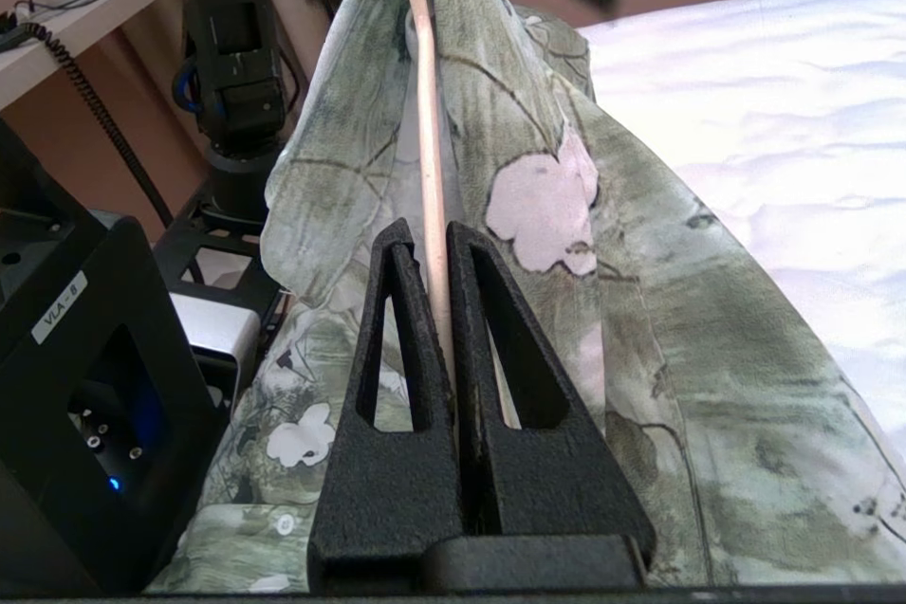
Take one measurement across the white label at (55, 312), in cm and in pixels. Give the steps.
Real size ≈ 3.7 cm
Edges: (34, 340), (84, 276)
Size in the image = sqrt((84 - 34)^2 + (340 - 276)^2) = 81 px
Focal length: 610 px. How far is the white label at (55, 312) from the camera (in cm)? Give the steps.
Depth = focal length * real size / size in the image = 610 * 3.7 / 81 = 27.9 cm
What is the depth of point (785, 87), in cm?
54.0
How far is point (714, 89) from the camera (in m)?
0.574
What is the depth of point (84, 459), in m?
0.318
